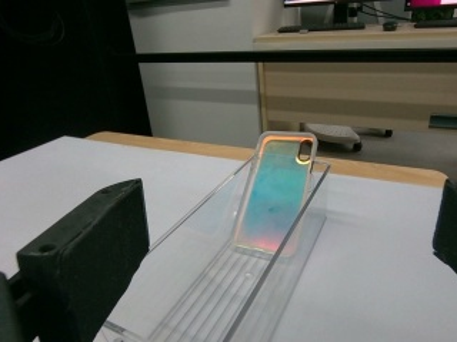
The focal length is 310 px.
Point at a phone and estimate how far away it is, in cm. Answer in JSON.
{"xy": [274, 197], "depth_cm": 35.1}
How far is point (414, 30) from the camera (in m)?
1.27
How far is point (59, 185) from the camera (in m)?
0.50
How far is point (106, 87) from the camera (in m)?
1.54
